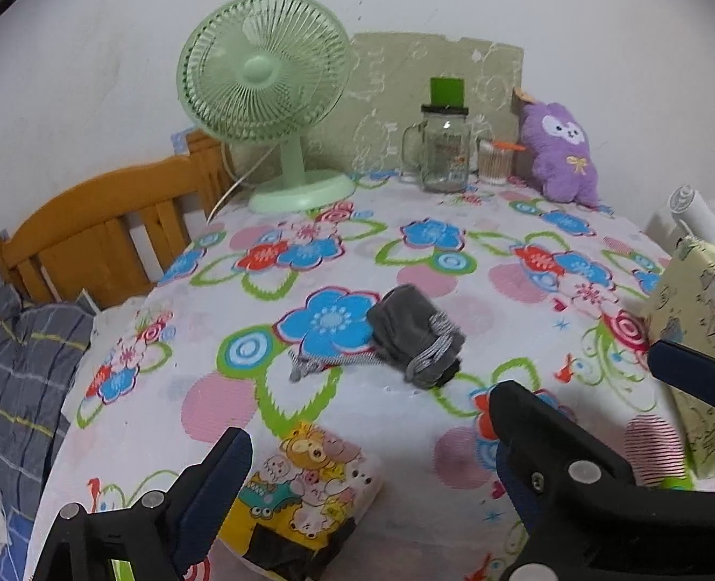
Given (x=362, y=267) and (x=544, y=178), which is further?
(x=544, y=178)

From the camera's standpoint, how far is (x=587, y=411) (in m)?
0.161

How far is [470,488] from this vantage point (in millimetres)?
136

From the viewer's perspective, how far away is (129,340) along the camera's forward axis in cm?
25.7

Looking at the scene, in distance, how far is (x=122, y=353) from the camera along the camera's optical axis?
0.797 ft

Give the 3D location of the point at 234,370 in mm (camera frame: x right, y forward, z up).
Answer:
(-87, 218, -54)

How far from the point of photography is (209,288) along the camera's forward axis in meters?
0.313

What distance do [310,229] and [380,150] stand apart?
11.25 inches

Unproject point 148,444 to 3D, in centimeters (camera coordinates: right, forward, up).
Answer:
(-13.9, 16.8, -9.4)

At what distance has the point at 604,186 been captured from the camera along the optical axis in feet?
1.933

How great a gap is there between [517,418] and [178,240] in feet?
2.386

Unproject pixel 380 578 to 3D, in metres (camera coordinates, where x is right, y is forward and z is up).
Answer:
(0.009, 0.103, -0.124)

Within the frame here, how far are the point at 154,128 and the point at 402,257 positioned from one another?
23.10 inches

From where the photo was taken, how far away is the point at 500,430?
0.086m

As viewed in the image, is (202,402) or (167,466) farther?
(202,402)

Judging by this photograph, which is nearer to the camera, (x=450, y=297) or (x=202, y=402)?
(x=202, y=402)

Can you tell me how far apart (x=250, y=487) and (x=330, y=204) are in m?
0.413

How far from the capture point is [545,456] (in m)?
0.060

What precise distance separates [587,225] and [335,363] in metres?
0.427

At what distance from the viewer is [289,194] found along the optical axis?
47.0 centimetres

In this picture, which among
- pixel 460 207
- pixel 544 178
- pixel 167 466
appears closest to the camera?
pixel 167 466

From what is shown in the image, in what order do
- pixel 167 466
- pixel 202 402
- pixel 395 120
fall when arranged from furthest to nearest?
pixel 395 120, pixel 202 402, pixel 167 466

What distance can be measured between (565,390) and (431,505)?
11.8 cm
